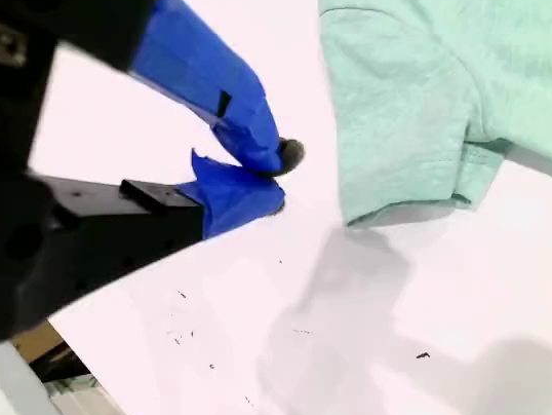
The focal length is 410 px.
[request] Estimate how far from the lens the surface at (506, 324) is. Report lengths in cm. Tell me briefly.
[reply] Maybe 12.7 centimeters.
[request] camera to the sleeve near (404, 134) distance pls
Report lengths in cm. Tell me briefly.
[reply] Maybe 14.1 centimeters.
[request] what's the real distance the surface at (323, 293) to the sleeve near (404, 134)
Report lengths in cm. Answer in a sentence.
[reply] I'd say 7.0 centimeters.
